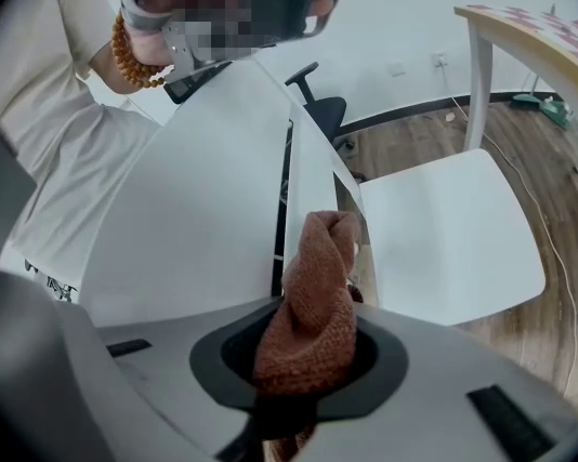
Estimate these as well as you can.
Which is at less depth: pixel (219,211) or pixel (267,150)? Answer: pixel (219,211)
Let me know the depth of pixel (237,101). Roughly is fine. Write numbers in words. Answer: thirteen centimetres
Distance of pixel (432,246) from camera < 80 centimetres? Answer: yes
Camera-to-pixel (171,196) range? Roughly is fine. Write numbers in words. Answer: eight centimetres
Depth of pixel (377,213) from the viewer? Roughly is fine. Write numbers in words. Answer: forty centimetres
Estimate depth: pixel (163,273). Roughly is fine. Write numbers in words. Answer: eight centimetres
